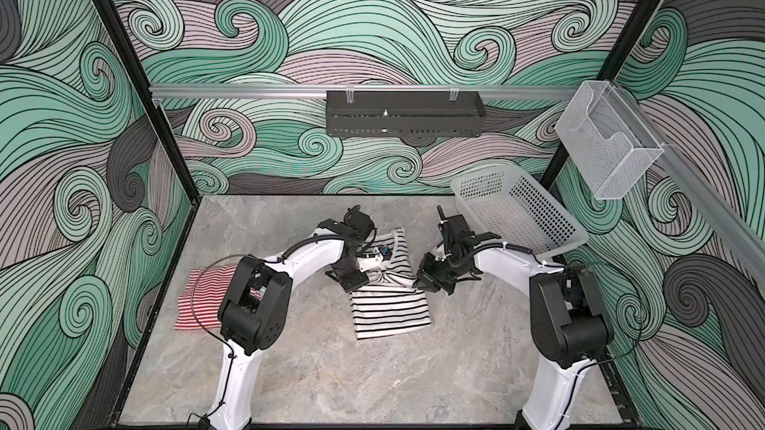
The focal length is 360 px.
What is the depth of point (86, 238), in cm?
77.9
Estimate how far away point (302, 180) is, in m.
1.236
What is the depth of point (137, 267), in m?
0.963
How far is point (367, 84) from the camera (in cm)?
97.3
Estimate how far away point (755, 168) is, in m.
0.603
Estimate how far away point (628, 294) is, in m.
0.885
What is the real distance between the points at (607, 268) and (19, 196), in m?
1.298
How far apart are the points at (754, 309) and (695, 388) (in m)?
0.208
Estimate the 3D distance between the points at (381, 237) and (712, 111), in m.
0.775
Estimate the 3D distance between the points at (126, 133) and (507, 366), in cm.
110.3
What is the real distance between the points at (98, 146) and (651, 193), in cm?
124.8
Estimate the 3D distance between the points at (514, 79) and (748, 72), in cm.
44.0
